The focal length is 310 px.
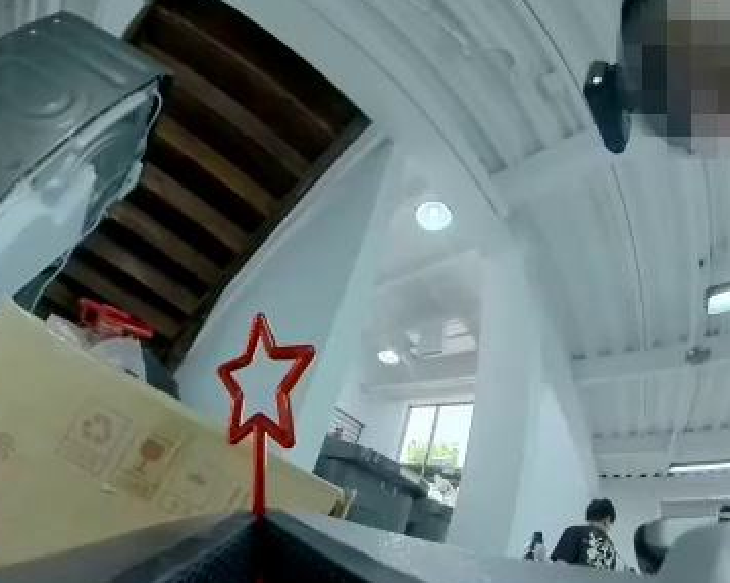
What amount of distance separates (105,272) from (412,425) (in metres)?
5.285

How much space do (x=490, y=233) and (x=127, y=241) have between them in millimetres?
2141

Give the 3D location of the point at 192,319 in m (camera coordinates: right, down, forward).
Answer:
(-1.121, 0.153, 1.809)

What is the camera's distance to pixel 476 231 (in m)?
1.803

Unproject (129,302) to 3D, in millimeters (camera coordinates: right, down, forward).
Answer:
(-1536, 15, 1652)

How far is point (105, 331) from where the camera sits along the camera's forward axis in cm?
42.2

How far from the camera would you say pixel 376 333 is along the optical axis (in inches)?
204.05

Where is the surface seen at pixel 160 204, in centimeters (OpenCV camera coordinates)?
(-112.4, -55.6, 151.1)

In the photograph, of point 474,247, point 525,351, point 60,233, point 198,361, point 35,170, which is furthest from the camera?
point 474,247

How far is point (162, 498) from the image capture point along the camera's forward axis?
0.731 ft

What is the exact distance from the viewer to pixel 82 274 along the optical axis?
146.4 centimetres

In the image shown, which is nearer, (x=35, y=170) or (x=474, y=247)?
(x=35, y=170)

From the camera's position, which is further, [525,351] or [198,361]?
[198,361]

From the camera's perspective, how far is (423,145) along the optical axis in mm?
1526

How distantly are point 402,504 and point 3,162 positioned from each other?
154.6cm

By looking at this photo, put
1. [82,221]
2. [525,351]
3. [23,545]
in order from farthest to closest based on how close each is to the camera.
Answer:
[525,351]
[82,221]
[23,545]

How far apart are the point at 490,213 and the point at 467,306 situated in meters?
2.984

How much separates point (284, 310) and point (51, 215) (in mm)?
835

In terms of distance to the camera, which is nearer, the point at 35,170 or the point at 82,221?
the point at 35,170

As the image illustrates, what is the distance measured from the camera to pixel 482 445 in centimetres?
119.5

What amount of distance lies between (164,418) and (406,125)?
5.177 ft

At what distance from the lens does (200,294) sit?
5.958 ft

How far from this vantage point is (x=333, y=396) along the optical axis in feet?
2.486
